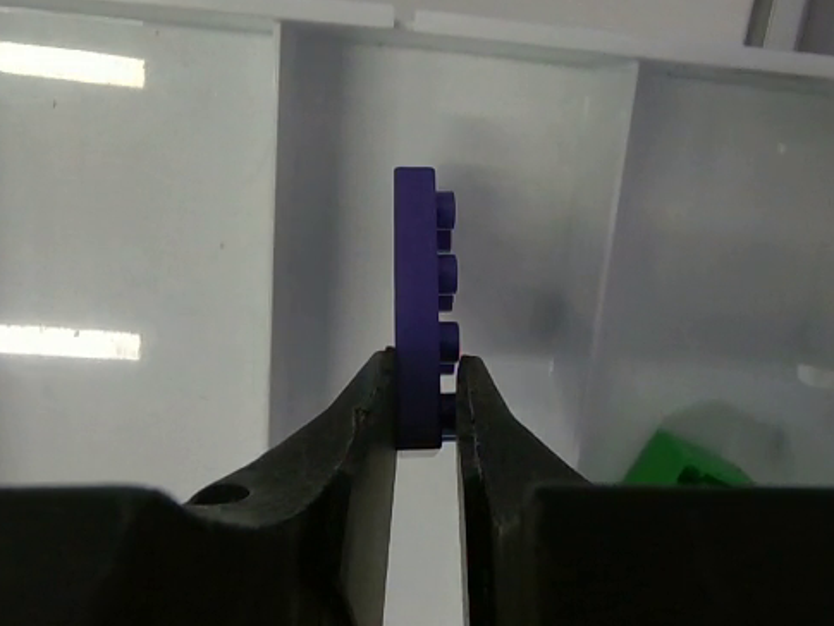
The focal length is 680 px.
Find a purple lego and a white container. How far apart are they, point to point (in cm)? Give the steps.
Purple lego: pixel (425, 212), depth ≈ 14.1 cm
White container: pixel (700, 238), depth ≈ 18.6 cm
Gap across the image ≈ 7.4 cm
Depth gap = 18.6 - 14.1 = 4.5 cm
Straight-line distance = √(gap across the image² + depth gap²) = √(7.4² + 4.5²) = 8.7 cm
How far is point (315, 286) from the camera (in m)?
0.186
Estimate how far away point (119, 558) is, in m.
0.033
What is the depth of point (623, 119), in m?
0.169
